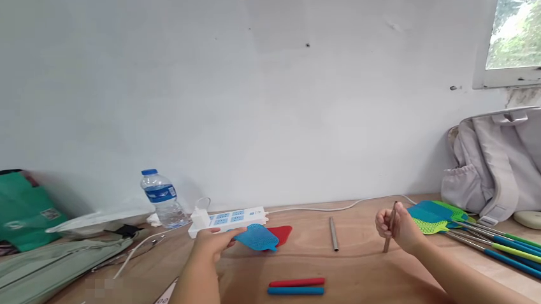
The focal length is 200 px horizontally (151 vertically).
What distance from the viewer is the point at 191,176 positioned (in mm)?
735

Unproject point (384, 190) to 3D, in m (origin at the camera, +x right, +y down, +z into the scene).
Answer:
(0.375, 0.167, 0.594)

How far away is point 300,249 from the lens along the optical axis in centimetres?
41.4

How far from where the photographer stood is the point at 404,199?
0.543 metres

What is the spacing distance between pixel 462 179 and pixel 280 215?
53.2 cm

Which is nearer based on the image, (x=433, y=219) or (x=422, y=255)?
(x=422, y=255)

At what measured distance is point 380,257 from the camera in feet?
1.069

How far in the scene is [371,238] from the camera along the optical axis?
392 mm

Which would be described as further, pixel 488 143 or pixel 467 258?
pixel 488 143

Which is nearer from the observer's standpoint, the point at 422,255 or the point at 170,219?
the point at 422,255

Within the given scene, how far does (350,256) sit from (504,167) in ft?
1.596

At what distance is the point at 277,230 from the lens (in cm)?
52.0

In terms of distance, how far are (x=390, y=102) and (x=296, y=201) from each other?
0.499 metres

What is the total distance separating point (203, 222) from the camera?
0.577 meters

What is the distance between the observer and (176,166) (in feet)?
2.462

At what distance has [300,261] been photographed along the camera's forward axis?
1.219 feet

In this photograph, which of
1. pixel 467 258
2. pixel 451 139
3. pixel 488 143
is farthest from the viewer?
pixel 451 139

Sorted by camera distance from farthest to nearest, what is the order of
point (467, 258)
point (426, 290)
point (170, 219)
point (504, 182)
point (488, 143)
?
point (170, 219) > point (488, 143) > point (504, 182) > point (467, 258) > point (426, 290)

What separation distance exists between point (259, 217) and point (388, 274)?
0.387 m

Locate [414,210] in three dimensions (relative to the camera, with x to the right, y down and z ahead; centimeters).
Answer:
(39.8, 21.2, 46.8)

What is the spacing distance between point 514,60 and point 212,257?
41.23 inches

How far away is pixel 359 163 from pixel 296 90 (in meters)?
0.332

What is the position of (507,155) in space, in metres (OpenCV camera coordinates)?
(0.612, 0.001, 0.397)
